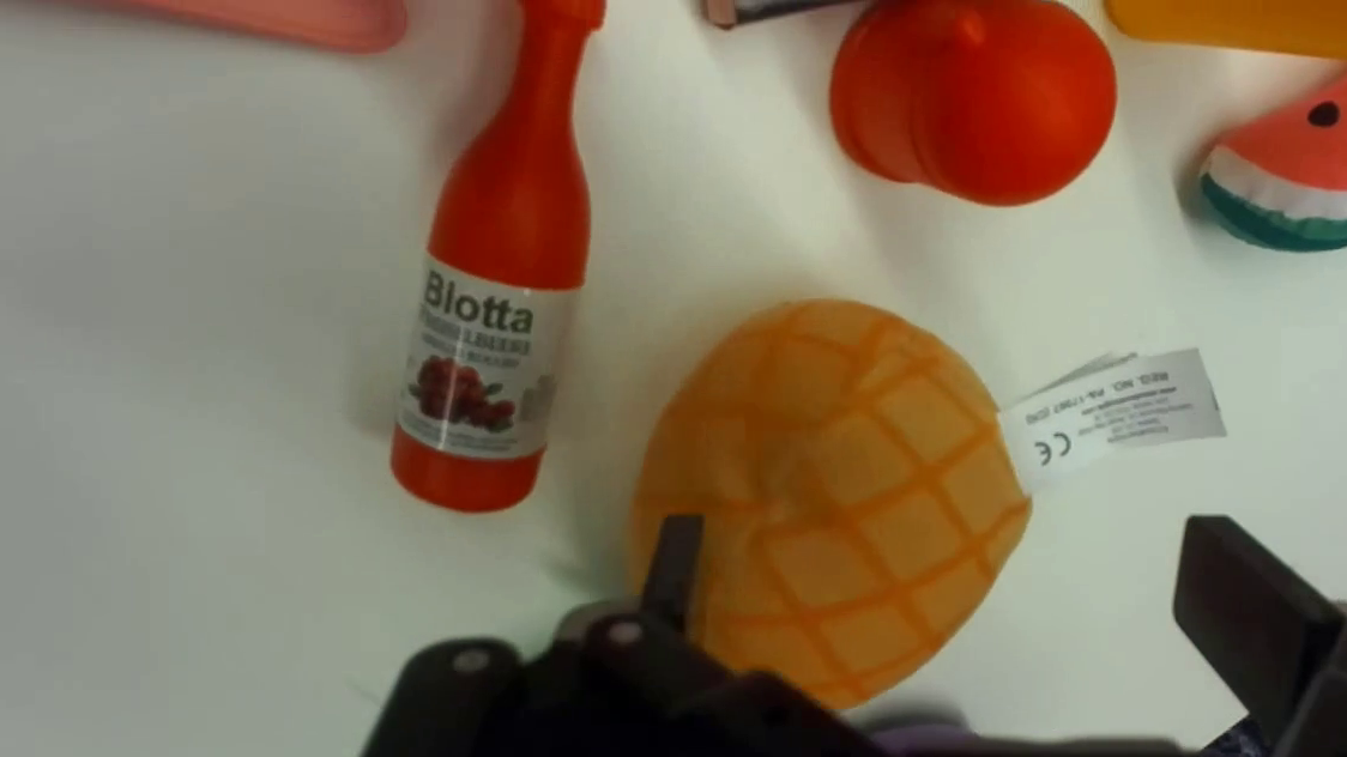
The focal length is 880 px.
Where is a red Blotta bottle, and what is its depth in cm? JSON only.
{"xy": [489, 349], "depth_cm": 17.8}
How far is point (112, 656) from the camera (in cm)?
21.0
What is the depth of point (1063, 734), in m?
0.364
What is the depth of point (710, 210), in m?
0.215
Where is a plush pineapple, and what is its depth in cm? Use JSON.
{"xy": [834, 485], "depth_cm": 17.6}
